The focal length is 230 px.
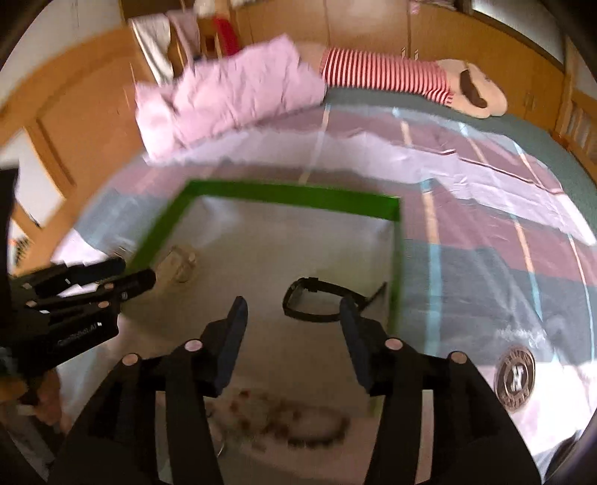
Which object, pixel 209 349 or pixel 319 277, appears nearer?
pixel 209 349

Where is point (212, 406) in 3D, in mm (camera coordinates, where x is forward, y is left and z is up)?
(173, 81, -162)

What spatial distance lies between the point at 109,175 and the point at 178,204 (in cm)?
42.5

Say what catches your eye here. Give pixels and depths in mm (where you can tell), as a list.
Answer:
- pink beaded bracelet (284, 422)
- round metal badge (517, 377)
- green-rimmed box (291, 194): 261 mm
- black watch (321, 300): 234 mm
- cream watch (178, 263): 246 mm

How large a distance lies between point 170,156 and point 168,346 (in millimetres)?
484

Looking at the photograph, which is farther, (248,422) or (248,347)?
(248,347)

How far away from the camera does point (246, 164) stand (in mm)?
424

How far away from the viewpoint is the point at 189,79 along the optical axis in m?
0.47

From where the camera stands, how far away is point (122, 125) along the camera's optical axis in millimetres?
457

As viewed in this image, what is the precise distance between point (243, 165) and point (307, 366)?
1.211ft

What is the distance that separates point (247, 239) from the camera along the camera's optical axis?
0.30m

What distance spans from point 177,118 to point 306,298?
0.54 m

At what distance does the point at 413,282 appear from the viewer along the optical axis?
232mm

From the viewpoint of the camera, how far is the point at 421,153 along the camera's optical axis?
393 millimetres

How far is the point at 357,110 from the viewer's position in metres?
0.55

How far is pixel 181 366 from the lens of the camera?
0.06m

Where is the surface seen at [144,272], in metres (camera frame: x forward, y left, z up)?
(0.150, 0.117, -0.024)

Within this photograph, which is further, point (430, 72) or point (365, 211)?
point (430, 72)
